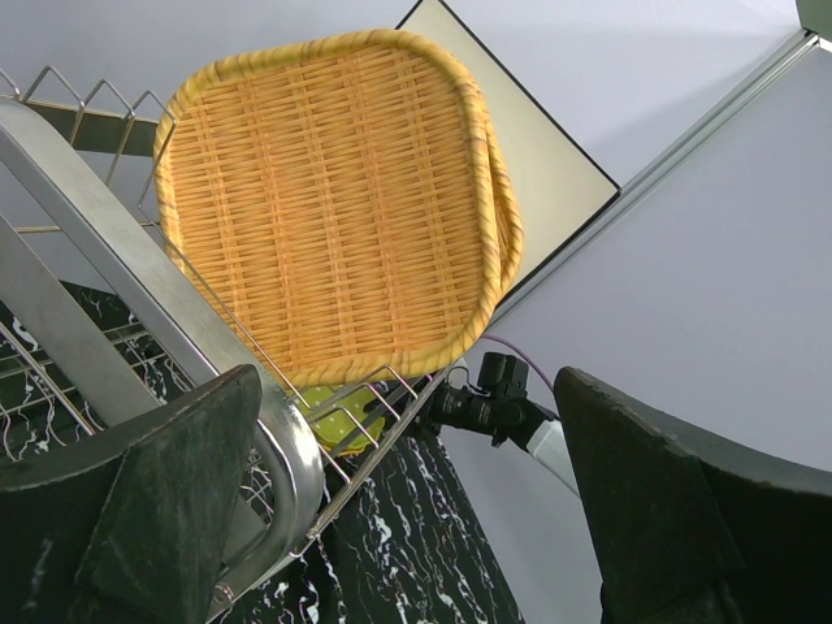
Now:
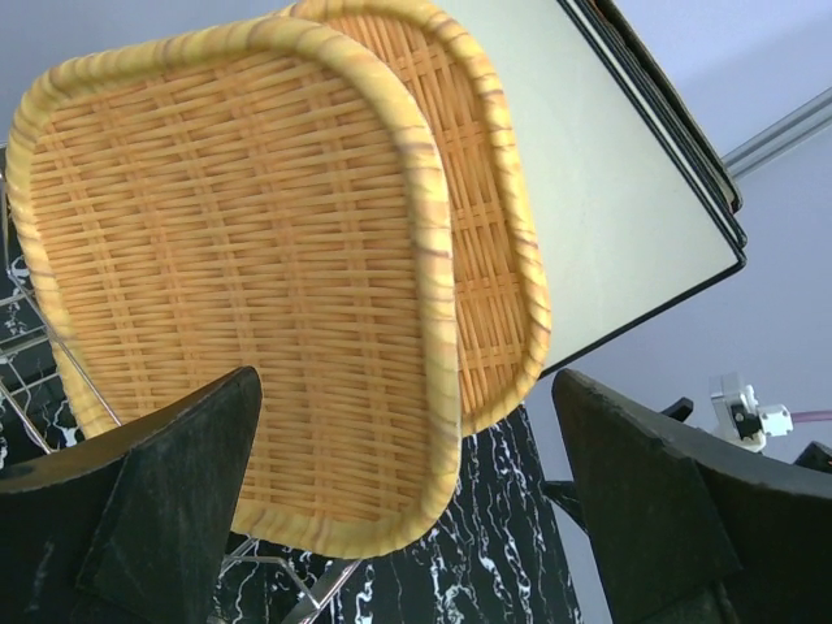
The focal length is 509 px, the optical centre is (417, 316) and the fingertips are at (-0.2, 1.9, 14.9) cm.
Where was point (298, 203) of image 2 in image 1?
[382, 136]
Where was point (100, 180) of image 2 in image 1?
[228, 136]
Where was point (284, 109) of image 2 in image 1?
[380, 79]
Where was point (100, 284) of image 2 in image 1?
[214, 213]
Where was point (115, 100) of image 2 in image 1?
[257, 80]
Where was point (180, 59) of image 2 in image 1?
[318, 50]
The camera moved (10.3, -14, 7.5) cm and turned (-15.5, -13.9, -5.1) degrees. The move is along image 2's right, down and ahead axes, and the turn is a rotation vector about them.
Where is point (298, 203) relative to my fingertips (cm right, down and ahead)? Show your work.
Same point in image 1: (382, 136)
Lens distortion: small
Without the rotation = (382, 136) rotated by (15.5, 13.9, 5.1) degrees = (537, -43)
Disparity in y = -43 - 203 = -246 px
Pixels from centre = -43 - 316 = -359 px
Depth = (focal length * move down - pixels from centre * move ahead) / disparity = (509 * (-14) - (-359) * 7.5) / (-246) = (-7126 - (-2692.5)) / (-246) = -4433.5 / (-246) = 18.0 cm
Right of the camera = (x - centre x) * depth / focal length = (298 - 417) * 18.0 / 509 = -4.2 cm
Down from the camera = (y - centre y) * depth / focal length = (203 - 316) * 18.0 / 509 = -4.0 cm
Offset = (right, down, depth) - fingertips = (-4.2, -4.0, 18.0) - (-0.2, 1.9, 14.9) = (-4.0, -5.9, 3.1) cm
Is that point where the fingertips would close? no
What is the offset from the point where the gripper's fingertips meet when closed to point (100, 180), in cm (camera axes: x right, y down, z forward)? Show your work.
Same point in image 1: (228, 136)
Lens distortion: small
Without the rotation = (228, 136) rotated by (15.5, 13.9, 5.1) degrees = (367, -36)
Disparity in x = 367 - 100 = 267 px
Pixels from centre = 367 - 417 = -50 px
Depth = (focal length * move right - pixels from centre * move ahead) / disparity = (509 * 10.3 - (-50) * 7.5) / 267 = (5242.7 - (-375)) / 267 = 5617.7 / 267 = 21.0 cm
Right of the camera ≈ -13.3 cm
Down from the camera ≈ -5.7 cm
Offset = (right, down, depth) - fingertips = (-13.3, -5.7, 21.0) - (-0.2, 1.9, 14.9) = (-13.1, -7.6, 6.1) cm
Is that point where the fingertips would close? no
